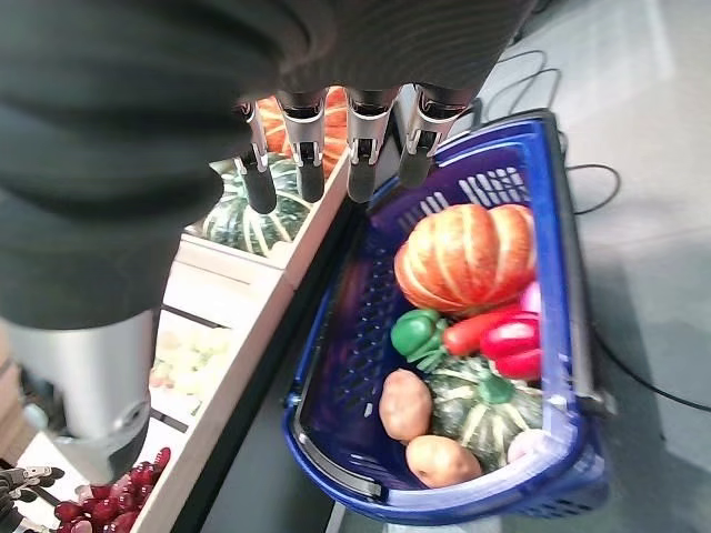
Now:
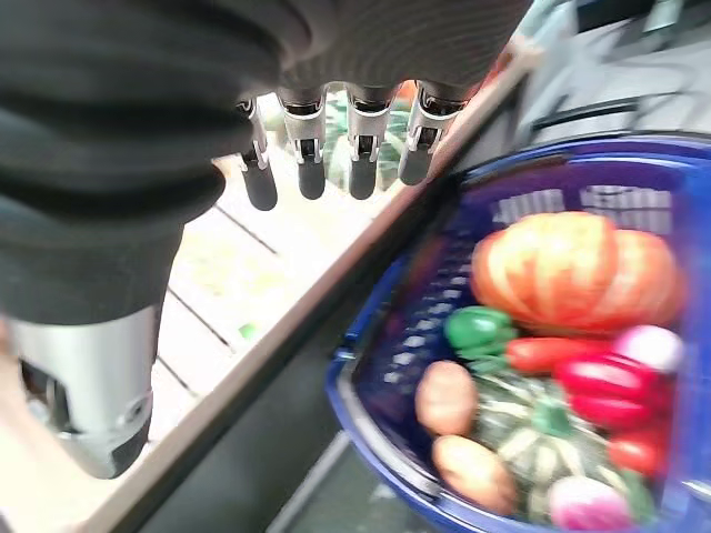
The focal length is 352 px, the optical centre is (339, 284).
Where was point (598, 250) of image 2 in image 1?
[476, 231]
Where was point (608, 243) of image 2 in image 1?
[484, 223]
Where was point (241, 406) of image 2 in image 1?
[211, 478]
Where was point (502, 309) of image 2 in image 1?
[428, 306]
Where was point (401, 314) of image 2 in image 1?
[343, 343]
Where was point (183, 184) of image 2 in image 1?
on the gripper
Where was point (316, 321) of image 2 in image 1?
[260, 374]
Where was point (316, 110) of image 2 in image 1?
on the gripper
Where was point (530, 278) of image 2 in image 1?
[435, 273]
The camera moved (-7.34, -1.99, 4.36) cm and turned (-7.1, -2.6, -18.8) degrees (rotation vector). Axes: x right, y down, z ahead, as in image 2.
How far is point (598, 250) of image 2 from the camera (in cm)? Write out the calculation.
In image 1: (476, 231)
Lens distortion: small
Without the rotation = (476, 231) rotated by (7.1, 2.6, 18.8) degrees = (515, 237)
Parallax in x = 515 - 598 = -83 px
Pixels from centre = 515 - 339 = 176 px
Depth = (focal length * move right - pixels from centre * move ahead) / parallax = (352 * (-7.34) - 176 * 4.36) / (-83) = (-2583.68 - 767.36) / (-83) = -3351.04 / (-83) = 40.4 cm
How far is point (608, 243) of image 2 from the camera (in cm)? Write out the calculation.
In image 1: (484, 223)
Lens distortion: small
Without the rotation = (484, 223) rotated by (7.1, 2.6, 18.8) degrees = (526, 231)
Parallax in x = 526 - 608 = -82 px
Pixels from centre = 526 - 339 = 187 px
Depth = (focal length * move right - pixels from centre * move ahead) / parallax = (352 * (-7.34) - 187 * 4.36) / (-82) = (-2583.68 - 815.32) / (-82) = -3399 / (-82) = 41.5 cm
